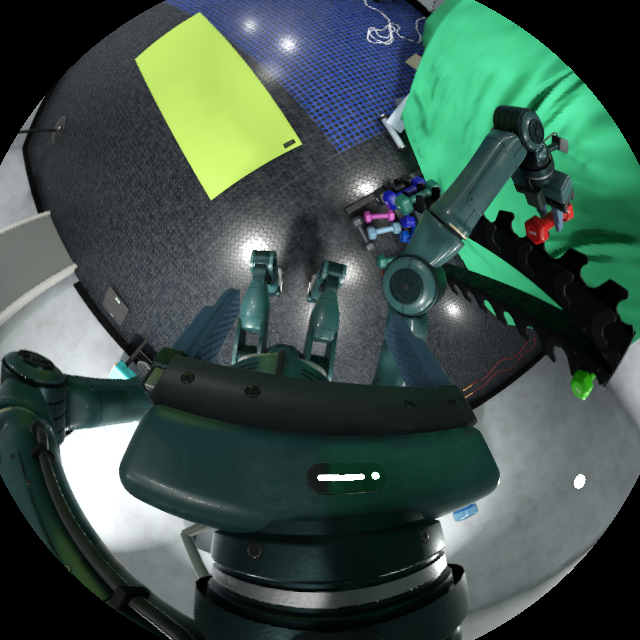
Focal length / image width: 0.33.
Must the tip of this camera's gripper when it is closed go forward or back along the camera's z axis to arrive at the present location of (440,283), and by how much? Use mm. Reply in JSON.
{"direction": "forward", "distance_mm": 99}

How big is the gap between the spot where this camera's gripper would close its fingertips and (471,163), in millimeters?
271

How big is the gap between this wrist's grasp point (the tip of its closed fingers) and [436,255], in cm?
18.9

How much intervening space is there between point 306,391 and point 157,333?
1.989 m

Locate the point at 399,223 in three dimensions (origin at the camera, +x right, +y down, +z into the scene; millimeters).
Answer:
(453, -550, 1078)

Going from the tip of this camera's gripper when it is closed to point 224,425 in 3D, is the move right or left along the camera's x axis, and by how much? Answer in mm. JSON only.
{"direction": "left", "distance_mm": 21}

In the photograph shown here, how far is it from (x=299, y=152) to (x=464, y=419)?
1.286m

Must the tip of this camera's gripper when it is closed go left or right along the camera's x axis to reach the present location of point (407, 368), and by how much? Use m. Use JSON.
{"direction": "right", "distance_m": 0.056}

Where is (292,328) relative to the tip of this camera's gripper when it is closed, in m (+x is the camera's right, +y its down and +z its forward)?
(-0.190, 0.064, 1.338)

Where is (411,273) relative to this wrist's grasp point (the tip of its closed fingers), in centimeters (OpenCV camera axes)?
(12.1, -5.6, 10.3)

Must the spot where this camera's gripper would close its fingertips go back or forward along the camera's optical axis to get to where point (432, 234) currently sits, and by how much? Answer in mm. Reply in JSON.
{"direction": "forward", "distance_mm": 79}

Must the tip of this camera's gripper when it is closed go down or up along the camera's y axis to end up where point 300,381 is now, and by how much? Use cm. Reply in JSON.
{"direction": "down", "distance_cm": 2.4}

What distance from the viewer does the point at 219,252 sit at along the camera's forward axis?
1.186 m

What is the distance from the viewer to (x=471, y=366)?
1.821 meters

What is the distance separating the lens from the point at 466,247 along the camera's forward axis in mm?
1091

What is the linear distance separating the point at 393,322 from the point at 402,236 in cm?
112.0

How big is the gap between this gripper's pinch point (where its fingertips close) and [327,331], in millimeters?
617

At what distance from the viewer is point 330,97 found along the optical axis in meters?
0.726

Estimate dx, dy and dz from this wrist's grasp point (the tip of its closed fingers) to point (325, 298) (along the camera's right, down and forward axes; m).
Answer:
(0.023, -0.076, 0.648)

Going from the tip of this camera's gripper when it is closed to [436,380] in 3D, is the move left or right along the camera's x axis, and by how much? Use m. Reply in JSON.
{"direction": "right", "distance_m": 0.062}
